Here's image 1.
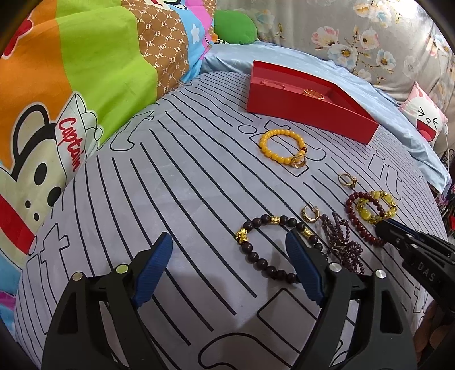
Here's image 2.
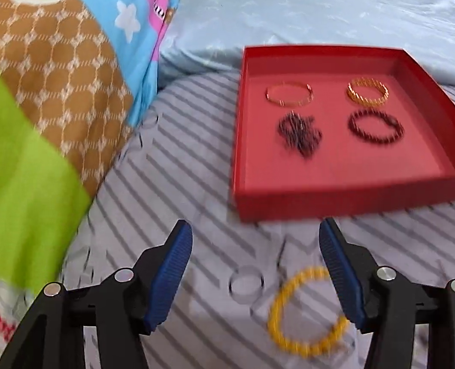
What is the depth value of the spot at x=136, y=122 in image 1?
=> ~210 mm
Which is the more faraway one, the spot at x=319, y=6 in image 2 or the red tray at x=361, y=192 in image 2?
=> The spot at x=319, y=6 in image 2
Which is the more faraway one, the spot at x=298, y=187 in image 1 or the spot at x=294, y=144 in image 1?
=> The spot at x=294, y=144 in image 1
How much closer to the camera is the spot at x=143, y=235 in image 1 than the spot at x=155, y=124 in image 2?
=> 204 mm
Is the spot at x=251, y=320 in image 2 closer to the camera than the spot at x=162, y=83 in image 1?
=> Yes
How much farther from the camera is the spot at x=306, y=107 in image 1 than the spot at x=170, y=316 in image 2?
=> 49 mm
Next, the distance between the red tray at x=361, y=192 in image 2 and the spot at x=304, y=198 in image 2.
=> ~42 mm
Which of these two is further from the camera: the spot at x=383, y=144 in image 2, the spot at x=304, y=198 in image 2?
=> The spot at x=383, y=144 in image 2
